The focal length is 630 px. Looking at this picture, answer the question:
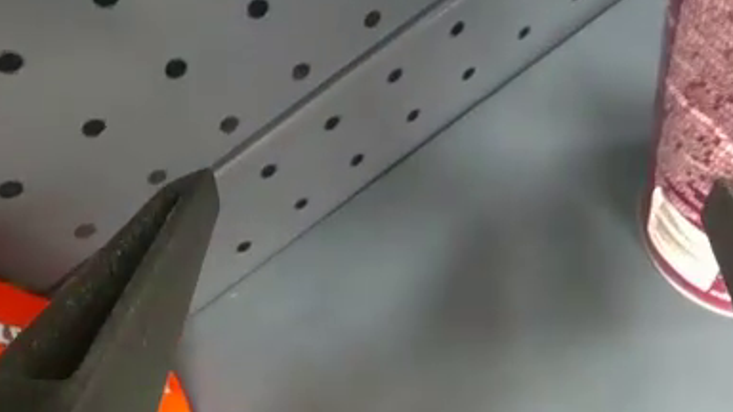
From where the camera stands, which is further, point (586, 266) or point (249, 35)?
point (586, 266)

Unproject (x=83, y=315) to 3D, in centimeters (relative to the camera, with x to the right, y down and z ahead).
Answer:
(-4.1, 1.6, 9.2)

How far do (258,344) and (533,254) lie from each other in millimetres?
98

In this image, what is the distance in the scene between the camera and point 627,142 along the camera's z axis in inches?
8.19

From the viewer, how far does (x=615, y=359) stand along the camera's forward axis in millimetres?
181

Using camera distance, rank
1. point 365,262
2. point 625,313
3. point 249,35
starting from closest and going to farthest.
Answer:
point 249,35 → point 625,313 → point 365,262

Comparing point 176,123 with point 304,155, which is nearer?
point 176,123

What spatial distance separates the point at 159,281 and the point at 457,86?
0.140m

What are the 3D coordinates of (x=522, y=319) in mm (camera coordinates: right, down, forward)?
(50, 36, 194)

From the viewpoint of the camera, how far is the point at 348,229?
0.737ft

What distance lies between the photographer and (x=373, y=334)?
0.206m

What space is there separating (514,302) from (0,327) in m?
0.142

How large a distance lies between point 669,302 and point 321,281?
4.48 inches

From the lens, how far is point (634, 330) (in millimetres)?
183

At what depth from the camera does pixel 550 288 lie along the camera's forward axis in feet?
0.641

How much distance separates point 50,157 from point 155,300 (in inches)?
2.85

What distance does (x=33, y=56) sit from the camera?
5.33 inches

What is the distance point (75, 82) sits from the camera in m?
0.144

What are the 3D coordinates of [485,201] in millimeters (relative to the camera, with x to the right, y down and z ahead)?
(42, -2, 214)

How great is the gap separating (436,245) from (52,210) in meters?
0.115

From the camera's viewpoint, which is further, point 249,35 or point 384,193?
point 384,193

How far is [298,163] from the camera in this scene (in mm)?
201

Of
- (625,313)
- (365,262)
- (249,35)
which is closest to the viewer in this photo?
(249,35)
